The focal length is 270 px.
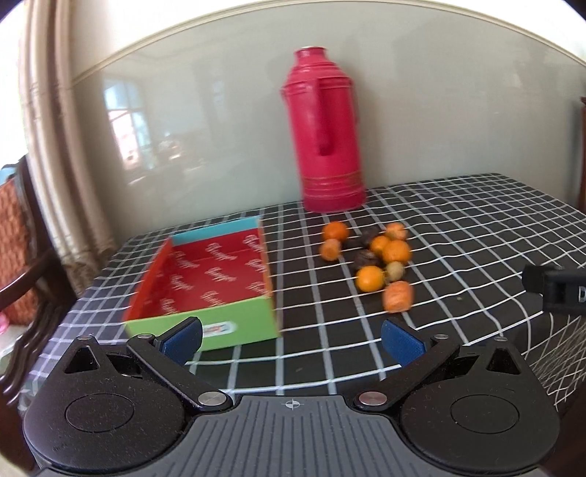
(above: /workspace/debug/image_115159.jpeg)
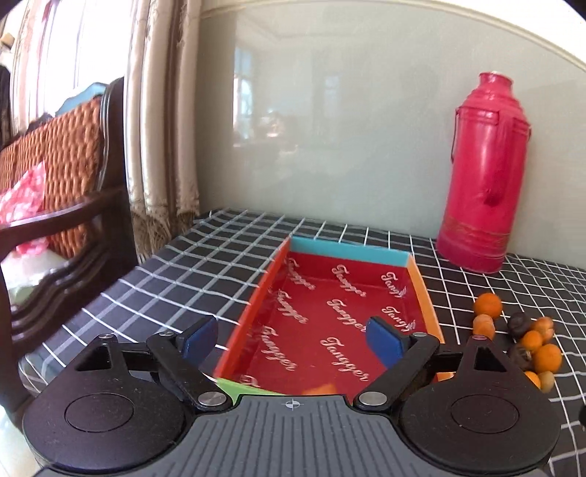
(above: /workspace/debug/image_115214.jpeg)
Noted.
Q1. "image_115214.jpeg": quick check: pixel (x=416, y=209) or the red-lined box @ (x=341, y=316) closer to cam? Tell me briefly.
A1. That's the red-lined box @ (x=341, y=316).

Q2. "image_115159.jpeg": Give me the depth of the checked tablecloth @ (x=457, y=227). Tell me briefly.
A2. Looks like 422 millimetres.

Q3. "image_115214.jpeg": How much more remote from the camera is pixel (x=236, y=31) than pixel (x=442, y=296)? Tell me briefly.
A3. by 147 millimetres

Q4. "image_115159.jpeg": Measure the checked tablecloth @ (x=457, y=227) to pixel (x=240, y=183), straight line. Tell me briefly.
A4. roughly 521 millimetres

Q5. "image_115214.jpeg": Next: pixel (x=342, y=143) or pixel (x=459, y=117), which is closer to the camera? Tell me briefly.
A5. That's pixel (x=459, y=117).

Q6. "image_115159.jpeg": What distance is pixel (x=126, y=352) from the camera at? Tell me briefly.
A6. Around 80 millimetres.

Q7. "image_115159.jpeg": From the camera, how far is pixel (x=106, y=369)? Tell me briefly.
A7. Roughly 62 millimetres.

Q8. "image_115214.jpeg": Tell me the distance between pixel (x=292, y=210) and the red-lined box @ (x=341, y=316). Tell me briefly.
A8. Roughly 374 millimetres.

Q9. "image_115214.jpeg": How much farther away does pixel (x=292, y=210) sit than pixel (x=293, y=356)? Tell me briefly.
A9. Approximately 384 millimetres.

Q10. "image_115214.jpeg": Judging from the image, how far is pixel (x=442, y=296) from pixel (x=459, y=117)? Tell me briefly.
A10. ~316 millimetres

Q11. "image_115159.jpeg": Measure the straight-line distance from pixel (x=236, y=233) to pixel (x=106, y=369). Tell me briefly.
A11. Straight line: 410 millimetres.

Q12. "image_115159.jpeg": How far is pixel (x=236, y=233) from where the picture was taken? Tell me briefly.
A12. Maybe 465 millimetres.

